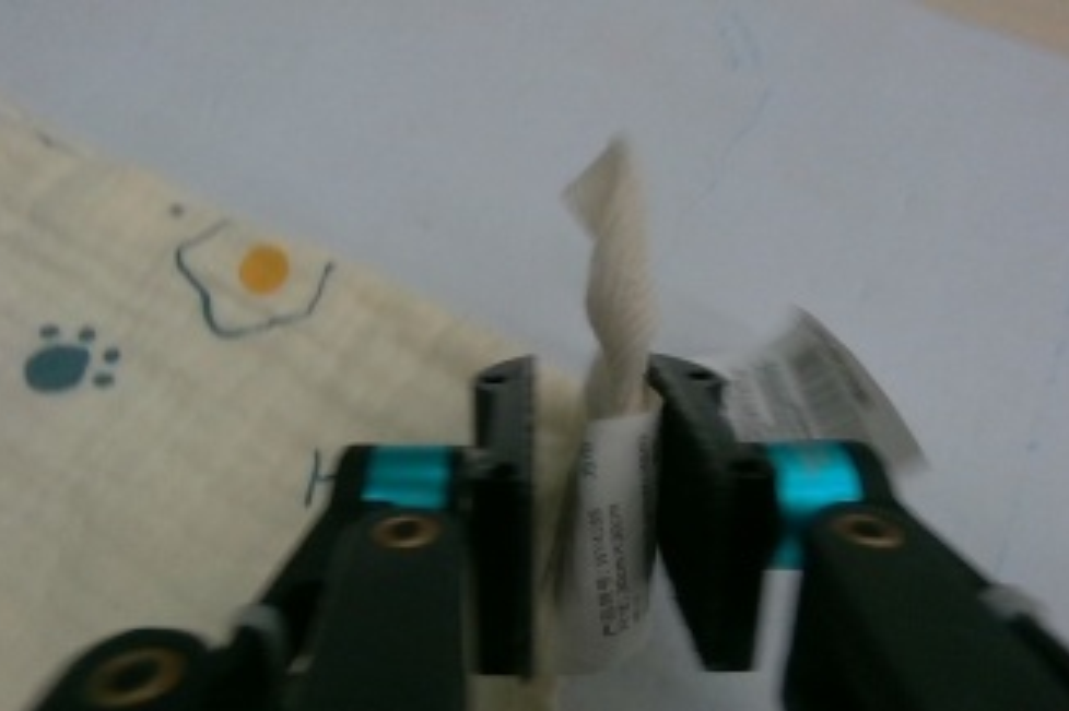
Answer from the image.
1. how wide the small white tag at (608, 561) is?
1.0 cm
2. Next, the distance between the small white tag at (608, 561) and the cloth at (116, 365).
9.7 cm
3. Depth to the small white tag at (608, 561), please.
8.3 cm
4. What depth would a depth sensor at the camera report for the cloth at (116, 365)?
12.7 cm
